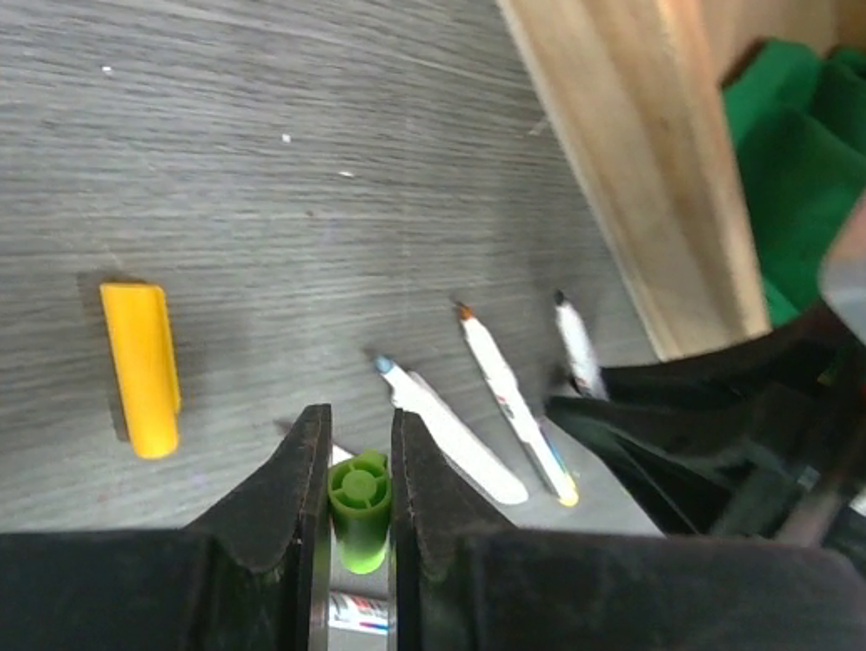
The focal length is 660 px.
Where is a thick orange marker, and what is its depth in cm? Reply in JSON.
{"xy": [136, 308], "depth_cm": 13.9}
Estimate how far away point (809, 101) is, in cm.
33.5
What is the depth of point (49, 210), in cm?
13.2
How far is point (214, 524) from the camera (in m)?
0.08
